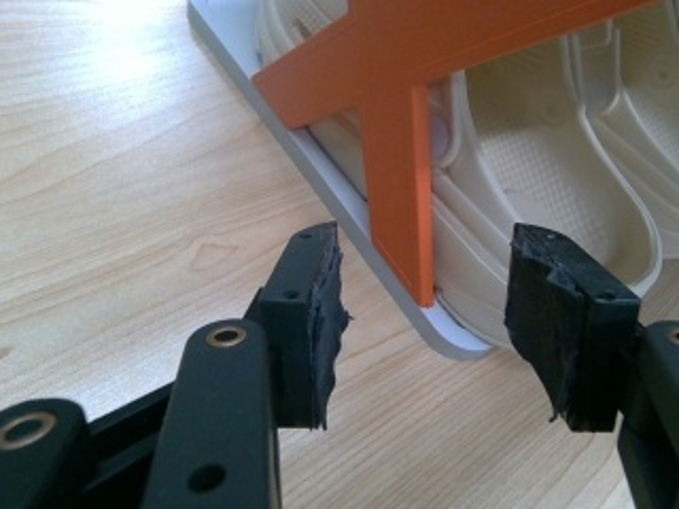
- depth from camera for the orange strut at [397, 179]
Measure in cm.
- 17 cm.
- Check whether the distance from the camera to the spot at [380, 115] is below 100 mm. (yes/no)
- No.
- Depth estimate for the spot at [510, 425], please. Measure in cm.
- 19 cm.
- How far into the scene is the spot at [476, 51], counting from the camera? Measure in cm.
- 13 cm.
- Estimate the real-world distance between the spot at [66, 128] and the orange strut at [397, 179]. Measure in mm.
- 148 mm.
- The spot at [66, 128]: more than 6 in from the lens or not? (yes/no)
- Yes.
